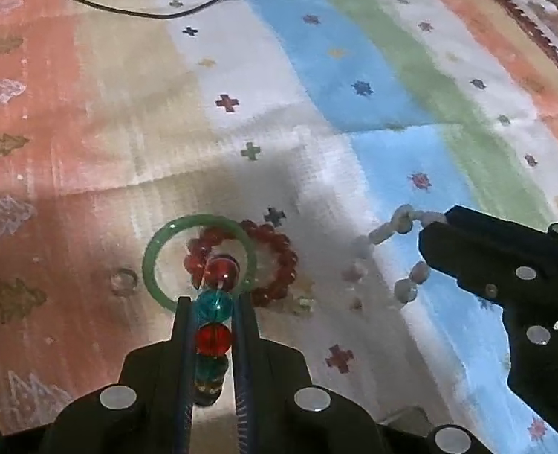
**Quick one: depth of pixel 39,229?**
About 276 mm

**What's the spatial distance between pixel 66,318 and pixel 39,229?**
About 68 mm

**Measure how much further back pixel 41,136 is relative to pixel 66,318.**
About 63 mm

**Are the camera and pixel 553,62 separated by more than 1000 mm?**
No

**Pixel 516,231 and pixel 41,136: distance?**
About 322 mm

**the depth at pixel 516,231?**
About 146 mm

